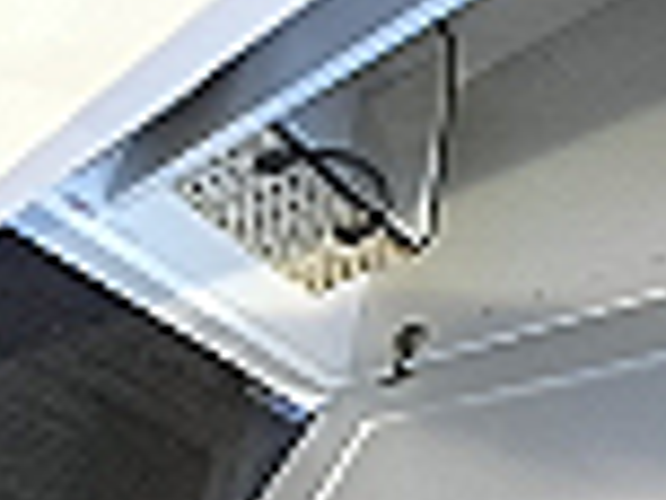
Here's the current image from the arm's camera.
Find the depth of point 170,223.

88.0 centimetres

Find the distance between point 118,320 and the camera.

87.9 centimetres

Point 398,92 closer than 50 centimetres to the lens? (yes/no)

No

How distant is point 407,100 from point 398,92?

3.4 centimetres

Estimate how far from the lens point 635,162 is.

87.2 centimetres

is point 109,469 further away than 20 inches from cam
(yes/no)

Yes

